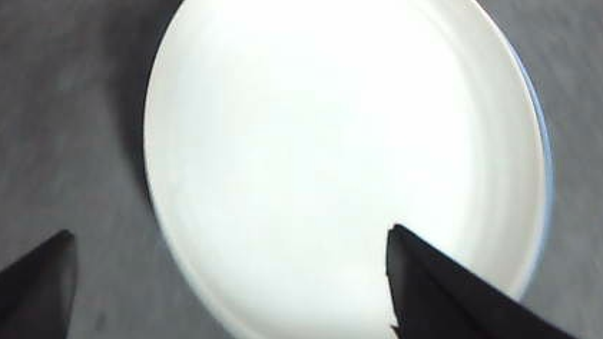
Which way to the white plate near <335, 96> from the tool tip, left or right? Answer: right
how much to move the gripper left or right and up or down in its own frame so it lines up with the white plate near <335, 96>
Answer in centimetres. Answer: 4.9 right and 4.4 down
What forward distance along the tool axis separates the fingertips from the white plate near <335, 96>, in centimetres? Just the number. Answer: 19.4
